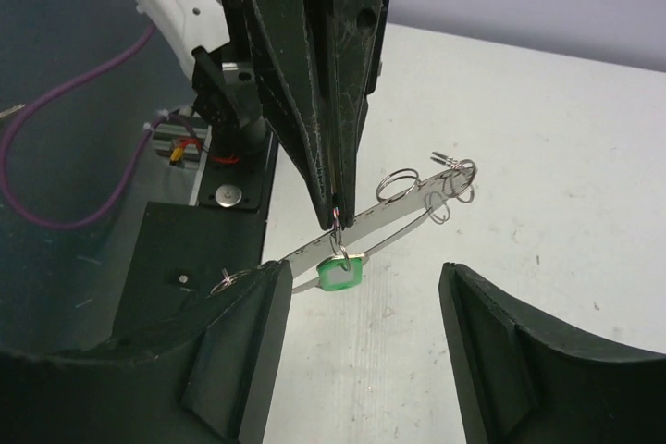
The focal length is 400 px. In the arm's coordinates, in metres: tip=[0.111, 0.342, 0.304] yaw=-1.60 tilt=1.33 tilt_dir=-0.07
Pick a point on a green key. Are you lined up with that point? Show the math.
Green key: at (339, 274)
Going straight down, the gripper lands at: (318, 363)
Error right in the image ~ -0.007 m (as if seen from straight overhead; perspective puts the point's pixel right of the landing spot)
Error up in the image ~ 0.009 m
Image right, in the arm's axes = (cos(yaw), sin(yaw)) = (cos(-1.60), sin(-1.60)) = (-0.029, -1.000)
Image up, in the arm's axes = (-sin(yaw), cos(yaw)) = (1.000, -0.029)
Move = error right * image right + error up * image up = -0.007 * (-0.029, -1.000) + 0.009 * (1.000, -0.029) = (0.009, 0.007) m
New position = tip + move = (0.111, 0.342) + (0.009, 0.007) = (0.120, 0.349) m
Distance to move = sqrt(0.009**2 + 0.007**2) = 0.011 m
Lined up (within 0.02 m)? 0.011 < 0.02, so yes
